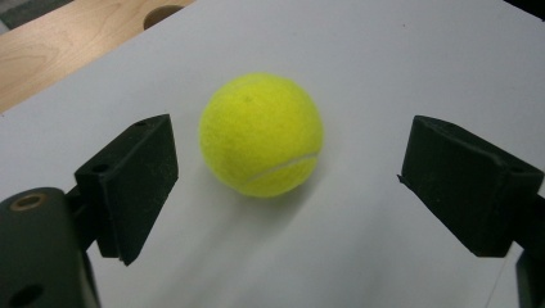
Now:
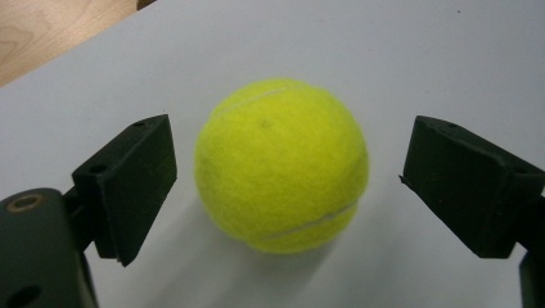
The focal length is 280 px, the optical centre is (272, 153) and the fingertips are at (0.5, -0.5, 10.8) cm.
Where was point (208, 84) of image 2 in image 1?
[206, 85]
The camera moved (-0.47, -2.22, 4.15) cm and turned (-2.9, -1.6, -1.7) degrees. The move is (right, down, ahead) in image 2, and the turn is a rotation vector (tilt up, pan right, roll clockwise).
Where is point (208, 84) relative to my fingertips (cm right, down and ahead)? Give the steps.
In image 1: (206, 85)
Lens distortion: small
Corrected for the turn = (206, 85) rotated by (2.9, 1.6, 1.7) degrees = (216, 68)
Shift in y = 68 - 84 = -16 px
Pixels from centre = 68 - 153 = -85 px
Depth = (focal length * move down - pixels from centre * move ahead) / shift = (280 * (-2.22) - (-85) * 4.15) / (-16) = (-621.6 - (-352.75)) / (-16) = -268.85 / (-16) = 16.8 cm
Right of the camera = (x - centre x) * depth / focal length = (208 - 272) * 16.8 / 280 = -3.8 cm
Down from the camera = (y - centre y) * depth / focal length = (84 - 153) * 16.8 / 280 = -4.1 cm
Offset = (right, down, depth) - fingertips = (-3.8, -4.1, 16.8) - (0.5, -0.5, 10.8) = (-4.3, -3.6, 6.0) cm
If I closed now, would that point be between the fingertips? no
